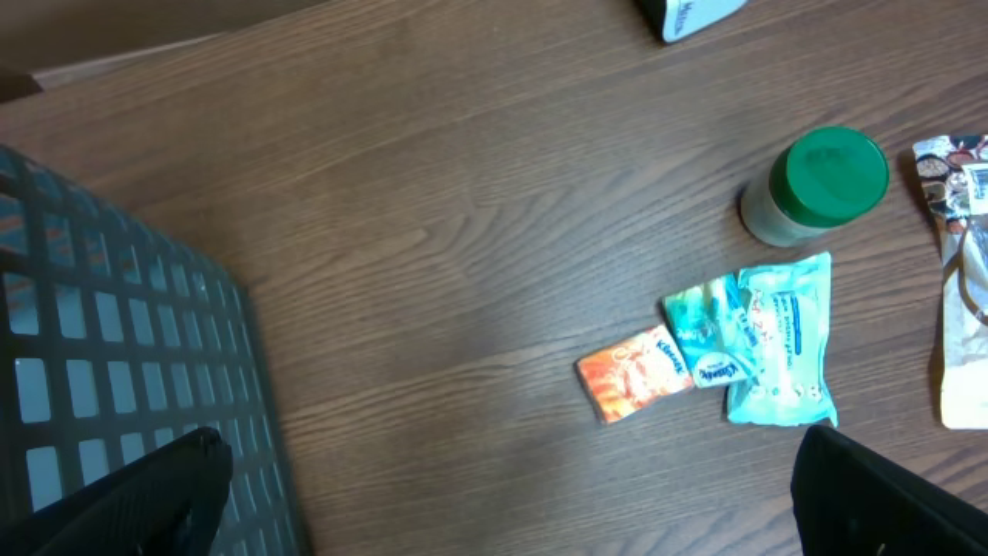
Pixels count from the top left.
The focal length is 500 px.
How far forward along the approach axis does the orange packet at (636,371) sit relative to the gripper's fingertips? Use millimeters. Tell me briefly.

Estimated 235 millimeters.

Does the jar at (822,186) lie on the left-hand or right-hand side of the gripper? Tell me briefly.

Looks like right.

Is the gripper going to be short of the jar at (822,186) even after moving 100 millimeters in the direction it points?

Yes.

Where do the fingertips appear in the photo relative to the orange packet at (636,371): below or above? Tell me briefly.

In the photo, the fingertips are below the orange packet at (636,371).

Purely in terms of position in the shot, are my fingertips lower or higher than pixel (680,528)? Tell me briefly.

In the shot, the fingertips appear higher than pixel (680,528).

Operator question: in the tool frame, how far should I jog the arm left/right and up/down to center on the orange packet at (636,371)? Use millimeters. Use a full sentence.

It's 105 millimeters right and 154 millimeters down in the gripper's frame.

